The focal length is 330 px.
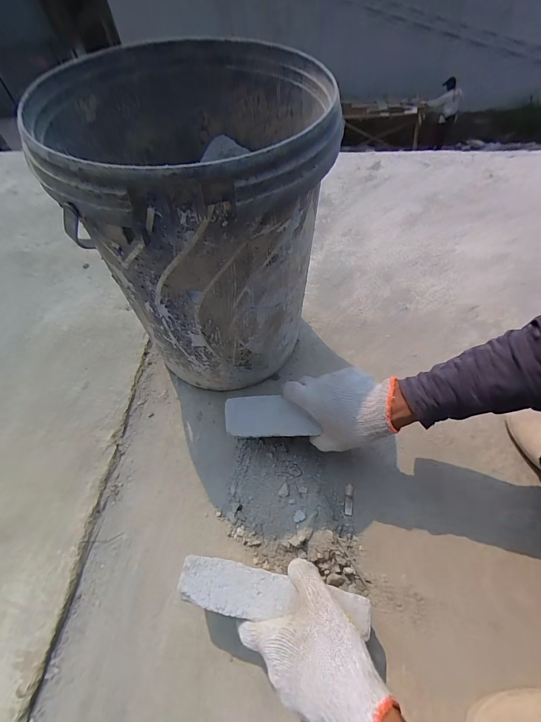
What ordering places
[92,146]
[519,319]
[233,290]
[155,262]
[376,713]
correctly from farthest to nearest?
[519,319] > [92,146] > [233,290] > [155,262] > [376,713]

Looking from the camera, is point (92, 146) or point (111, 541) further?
point (111, 541)

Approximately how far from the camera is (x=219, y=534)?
462mm

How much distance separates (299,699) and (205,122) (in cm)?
67.0

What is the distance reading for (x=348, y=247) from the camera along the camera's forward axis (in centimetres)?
74.8

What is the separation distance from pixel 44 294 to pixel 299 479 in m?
0.648

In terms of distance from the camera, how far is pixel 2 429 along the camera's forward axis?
1.776 feet

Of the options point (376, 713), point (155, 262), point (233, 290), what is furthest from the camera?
point (233, 290)

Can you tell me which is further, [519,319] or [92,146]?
[519,319]

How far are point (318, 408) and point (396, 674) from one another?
1.033ft

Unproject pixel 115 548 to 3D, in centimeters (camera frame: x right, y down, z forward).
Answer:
(-21.2, 25.6, 45.8)

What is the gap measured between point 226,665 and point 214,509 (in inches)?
6.76

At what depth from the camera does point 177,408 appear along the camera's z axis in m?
0.566

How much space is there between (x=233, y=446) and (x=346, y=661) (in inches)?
11.92

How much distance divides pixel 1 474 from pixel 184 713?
405 millimetres

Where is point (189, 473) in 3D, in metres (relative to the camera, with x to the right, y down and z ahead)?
(-0.124, 0.171, 0.509)

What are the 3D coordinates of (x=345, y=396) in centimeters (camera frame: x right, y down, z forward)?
(9.0, 4.2, 40.3)

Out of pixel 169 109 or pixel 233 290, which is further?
pixel 169 109

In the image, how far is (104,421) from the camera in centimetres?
54.0

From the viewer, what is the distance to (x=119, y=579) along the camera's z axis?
439 millimetres

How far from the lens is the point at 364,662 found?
26.7 cm

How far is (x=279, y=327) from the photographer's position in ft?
1.569

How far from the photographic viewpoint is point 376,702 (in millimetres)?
244
